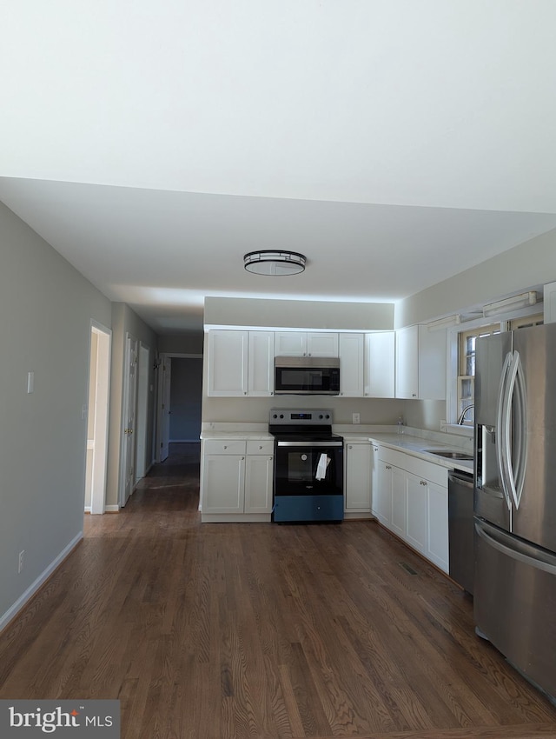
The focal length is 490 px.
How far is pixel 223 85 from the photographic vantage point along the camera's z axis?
54.3 inches

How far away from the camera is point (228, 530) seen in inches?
188

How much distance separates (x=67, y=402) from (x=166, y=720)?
2498 mm

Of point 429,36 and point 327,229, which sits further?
point 327,229

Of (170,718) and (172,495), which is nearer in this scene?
(170,718)

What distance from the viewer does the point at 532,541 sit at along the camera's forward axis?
89.4 inches

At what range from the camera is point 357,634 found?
275 cm

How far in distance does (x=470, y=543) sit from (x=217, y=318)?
320cm

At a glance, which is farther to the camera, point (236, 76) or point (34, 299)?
point (34, 299)

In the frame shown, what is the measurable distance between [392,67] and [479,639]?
281 cm

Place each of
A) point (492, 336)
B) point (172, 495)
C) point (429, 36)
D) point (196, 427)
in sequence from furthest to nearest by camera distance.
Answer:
1. point (196, 427)
2. point (172, 495)
3. point (492, 336)
4. point (429, 36)

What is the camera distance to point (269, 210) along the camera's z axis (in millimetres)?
2648

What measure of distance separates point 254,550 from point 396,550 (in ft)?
4.03

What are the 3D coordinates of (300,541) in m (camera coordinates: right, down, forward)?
(0.20, 1.57, 4.46)

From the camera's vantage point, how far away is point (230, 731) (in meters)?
1.94

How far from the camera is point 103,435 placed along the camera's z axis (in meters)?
5.25

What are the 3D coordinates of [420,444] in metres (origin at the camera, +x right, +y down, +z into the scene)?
(1.36, 0.72, 4.69)

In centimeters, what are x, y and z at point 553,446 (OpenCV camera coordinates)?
(122, 34, 216)

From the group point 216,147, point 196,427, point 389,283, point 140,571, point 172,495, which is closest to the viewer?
point 216,147

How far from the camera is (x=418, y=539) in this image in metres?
4.03

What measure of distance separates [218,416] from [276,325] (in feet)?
4.25

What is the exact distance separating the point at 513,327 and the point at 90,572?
3.73 metres

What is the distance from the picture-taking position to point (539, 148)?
1.73 meters
